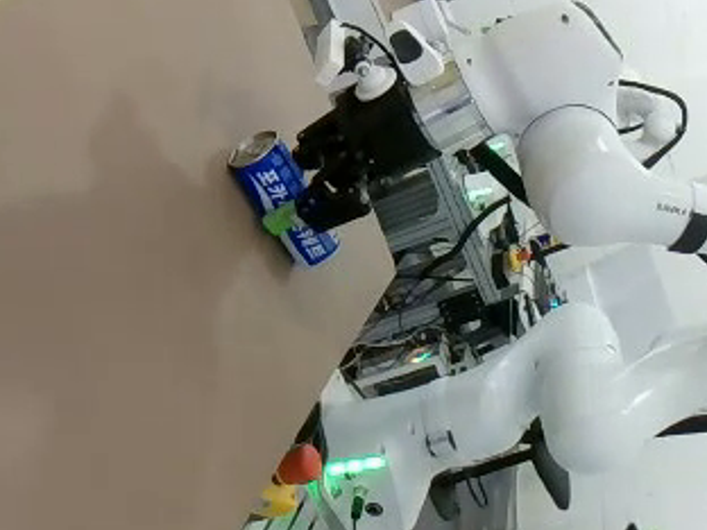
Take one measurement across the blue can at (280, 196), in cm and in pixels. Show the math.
Real size ≈ 13.5 cm
Edges: (250, 139), (315, 264)
Size in the image = √((315 - 250)² + (264 - 139)²) = 141 px
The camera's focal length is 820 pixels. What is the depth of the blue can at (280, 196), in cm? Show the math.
Distance = focal length × real size / size in the image = 820 × 13.5 / 141 = 78.5 cm
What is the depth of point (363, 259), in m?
0.992
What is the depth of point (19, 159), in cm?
44.5
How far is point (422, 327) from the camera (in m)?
3.058
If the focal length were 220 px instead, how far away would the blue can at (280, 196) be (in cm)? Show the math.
Distance = focal length × real size / size in the image = 220 × 13.5 / 141 = 21.1 cm
